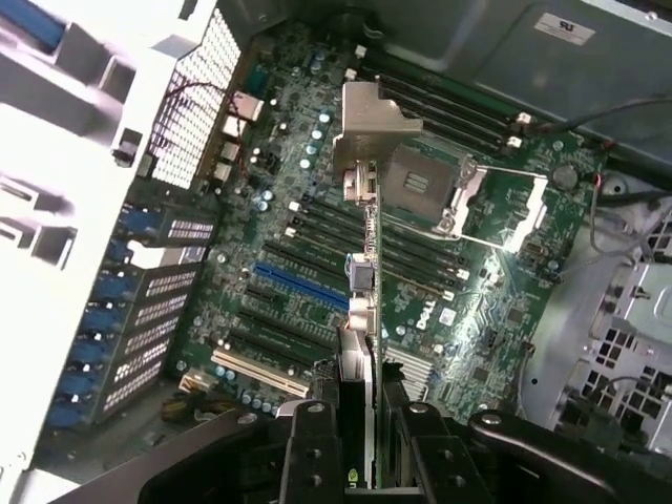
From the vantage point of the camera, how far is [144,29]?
36.9 centimetres

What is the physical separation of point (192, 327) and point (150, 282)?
0.349 ft

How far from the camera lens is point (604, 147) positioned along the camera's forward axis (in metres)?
0.341

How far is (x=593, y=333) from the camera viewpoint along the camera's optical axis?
14.35 inches

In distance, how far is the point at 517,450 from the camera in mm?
92

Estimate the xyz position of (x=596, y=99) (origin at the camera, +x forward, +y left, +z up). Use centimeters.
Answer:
(29.1, -18.7, 11.2)

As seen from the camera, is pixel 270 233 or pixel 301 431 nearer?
pixel 301 431

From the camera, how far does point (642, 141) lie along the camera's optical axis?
0.322 metres

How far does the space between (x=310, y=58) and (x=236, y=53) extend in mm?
71

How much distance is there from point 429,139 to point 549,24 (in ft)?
0.405

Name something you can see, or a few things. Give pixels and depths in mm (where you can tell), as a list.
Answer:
- CPU socket (431, 188): 347 mm
- motherboard (303, 240): 351 mm
- bracket (374, 117)
- gpu (359, 305): 156 mm

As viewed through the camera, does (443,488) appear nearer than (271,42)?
Yes

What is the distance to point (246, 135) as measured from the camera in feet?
1.087

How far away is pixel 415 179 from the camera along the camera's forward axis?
348 mm

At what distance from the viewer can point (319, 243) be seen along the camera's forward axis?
34.7 cm

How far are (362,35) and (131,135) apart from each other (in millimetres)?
216

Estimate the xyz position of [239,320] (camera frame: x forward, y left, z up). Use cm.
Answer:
(35.6, 8.2, -5.5)
